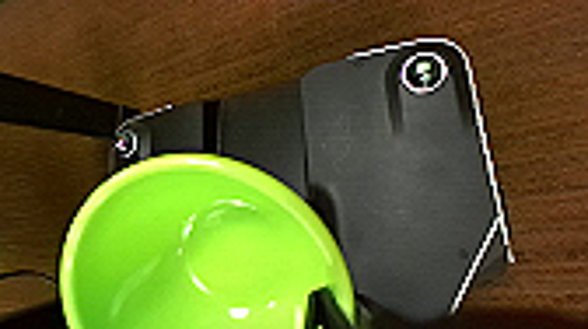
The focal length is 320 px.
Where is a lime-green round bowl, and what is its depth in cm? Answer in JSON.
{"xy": [201, 250], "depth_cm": 16.7}
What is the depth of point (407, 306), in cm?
38.0
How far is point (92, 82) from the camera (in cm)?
93.2
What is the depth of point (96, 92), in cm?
95.2
